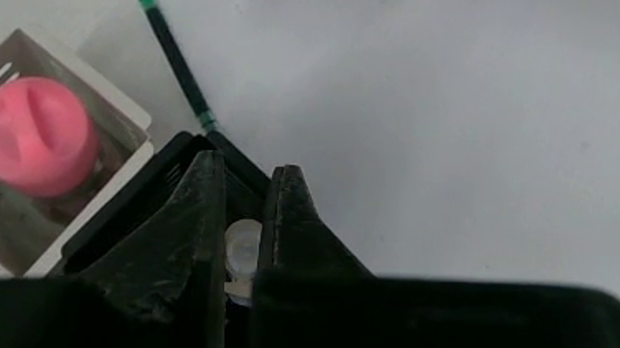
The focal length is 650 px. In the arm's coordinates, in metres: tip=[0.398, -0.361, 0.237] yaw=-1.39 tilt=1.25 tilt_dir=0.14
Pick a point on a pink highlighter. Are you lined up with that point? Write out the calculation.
Pink highlighter: at (35, 134)
Where the gripper would land if lowered vertically: (227, 275)
Error right in the image ≈ -0.074 m
Error up in the image ≈ 0.034 m
Image right, in the arm's axes = (cos(yaw), sin(yaw)) = (cos(-1.39), sin(-1.39)) = (0.180, -0.984)
Image up, in the arm's axes = (-sin(yaw), cos(yaw)) = (0.984, 0.180)
Move = error right × image right + error up × image up = -0.074 × (0.180, -0.984) + 0.034 × (0.984, 0.180) = (0.020, 0.079) m
Target = tip + move = (0.398, -0.361) + (0.020, 0.079) = (0.418, -0.282) m
Distance to move = √(0.020² + 0.079²) = 0.081 m
Lined up (within 0.02 m)? 0.081 ≥ 0.02, so no
